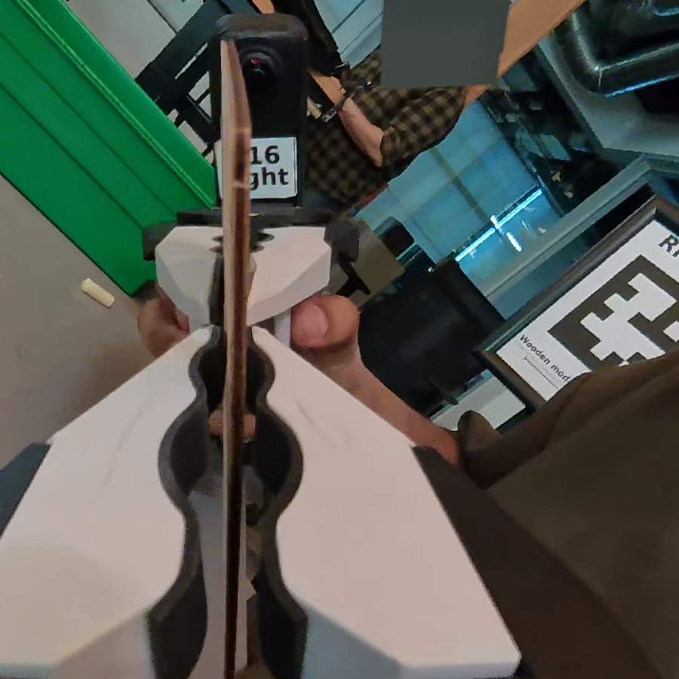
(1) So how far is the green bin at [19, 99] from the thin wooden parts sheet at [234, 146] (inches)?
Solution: 15.7 in
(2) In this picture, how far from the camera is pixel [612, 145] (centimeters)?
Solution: 442.4 cm
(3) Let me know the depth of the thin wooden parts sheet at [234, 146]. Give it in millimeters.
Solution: 108 mm
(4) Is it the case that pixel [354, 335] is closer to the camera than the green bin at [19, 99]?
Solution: yep
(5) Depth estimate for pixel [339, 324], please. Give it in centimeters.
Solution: 26.2 cm
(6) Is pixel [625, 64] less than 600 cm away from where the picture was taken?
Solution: yep
